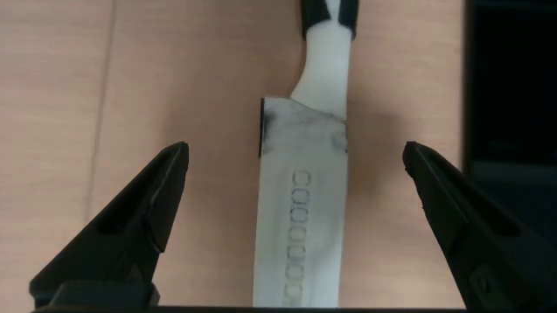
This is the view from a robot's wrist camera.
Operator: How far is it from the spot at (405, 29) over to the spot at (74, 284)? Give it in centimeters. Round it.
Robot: My estimate is 18 cm.
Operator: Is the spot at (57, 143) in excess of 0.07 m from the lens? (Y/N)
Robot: Y
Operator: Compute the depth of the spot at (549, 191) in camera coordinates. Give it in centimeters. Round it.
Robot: It's roughly 16 cm from the lens.
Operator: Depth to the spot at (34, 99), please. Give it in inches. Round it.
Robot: It's 6 in away.
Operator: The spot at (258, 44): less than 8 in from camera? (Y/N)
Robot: Y
